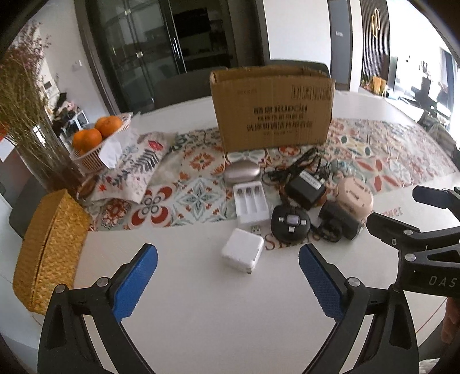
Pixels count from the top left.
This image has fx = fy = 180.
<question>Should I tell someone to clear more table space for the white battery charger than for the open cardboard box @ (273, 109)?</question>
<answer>No</answer>
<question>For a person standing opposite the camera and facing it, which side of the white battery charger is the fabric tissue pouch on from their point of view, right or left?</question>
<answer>Right</answer>
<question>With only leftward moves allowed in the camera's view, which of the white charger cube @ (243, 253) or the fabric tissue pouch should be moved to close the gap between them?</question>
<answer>The white charger cube</answer>
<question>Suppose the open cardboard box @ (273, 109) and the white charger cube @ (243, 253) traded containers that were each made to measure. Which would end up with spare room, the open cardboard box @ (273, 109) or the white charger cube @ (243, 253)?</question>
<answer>The white charger cube</answer>
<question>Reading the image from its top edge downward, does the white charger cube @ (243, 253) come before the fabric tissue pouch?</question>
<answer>No</answer>
